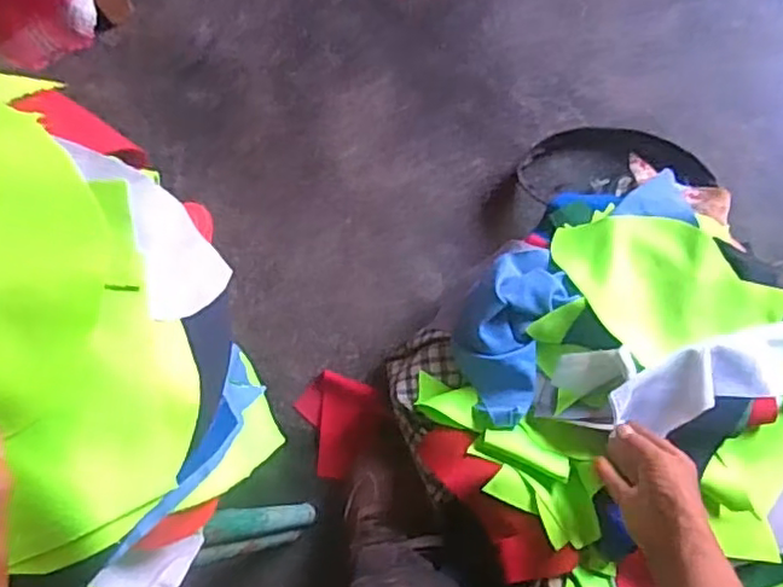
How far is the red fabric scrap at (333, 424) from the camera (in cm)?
75.1
